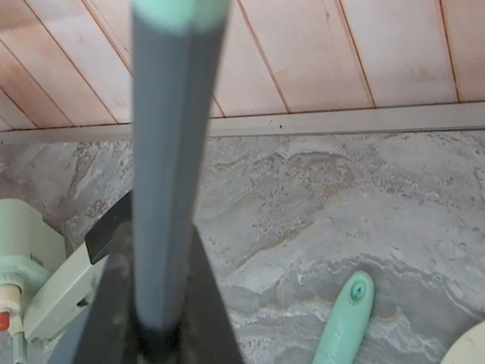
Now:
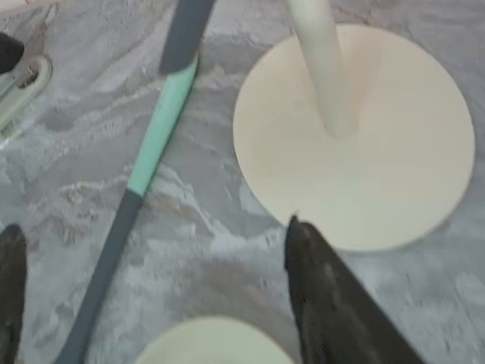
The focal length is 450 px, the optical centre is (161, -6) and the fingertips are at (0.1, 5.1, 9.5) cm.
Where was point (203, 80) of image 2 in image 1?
[381, 327]
